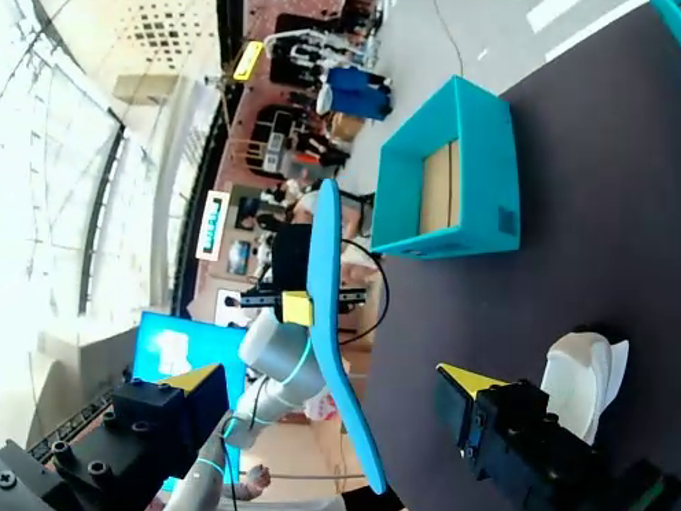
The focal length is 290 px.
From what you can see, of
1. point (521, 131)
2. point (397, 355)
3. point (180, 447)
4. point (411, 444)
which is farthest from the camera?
point (397, 355)

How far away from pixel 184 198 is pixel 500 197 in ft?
23.77

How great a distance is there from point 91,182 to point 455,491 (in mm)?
6730

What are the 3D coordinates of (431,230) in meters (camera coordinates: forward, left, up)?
(0.705, -0.231, 0.065)

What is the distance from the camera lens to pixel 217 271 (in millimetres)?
6379

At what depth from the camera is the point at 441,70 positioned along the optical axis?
2109 millimetres

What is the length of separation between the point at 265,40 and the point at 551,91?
18.428 ft

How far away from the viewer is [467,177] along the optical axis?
0.39 metres

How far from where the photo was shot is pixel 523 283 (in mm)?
402

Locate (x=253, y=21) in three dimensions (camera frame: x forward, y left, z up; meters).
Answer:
(4.716, 1.895, 5.310)

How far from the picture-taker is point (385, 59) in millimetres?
3639

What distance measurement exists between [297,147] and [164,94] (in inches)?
133.40

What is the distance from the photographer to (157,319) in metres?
1.33

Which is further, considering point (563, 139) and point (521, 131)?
point (521, 131)

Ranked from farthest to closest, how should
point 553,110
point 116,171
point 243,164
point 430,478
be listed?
1. point 243,164
2. point 116,171
3. point 430,478
4. point 553,110

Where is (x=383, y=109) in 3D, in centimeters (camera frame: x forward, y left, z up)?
(324.9, -54.6, 181.7)

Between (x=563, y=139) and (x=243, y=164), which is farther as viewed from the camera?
(x=243, y=164)

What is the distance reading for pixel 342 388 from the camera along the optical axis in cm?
18.3

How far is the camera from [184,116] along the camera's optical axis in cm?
541.2

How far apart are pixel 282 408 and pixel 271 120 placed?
23.034ft

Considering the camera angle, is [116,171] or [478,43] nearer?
[478,43]

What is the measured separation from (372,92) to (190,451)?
148.10 inches

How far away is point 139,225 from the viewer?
5.22m
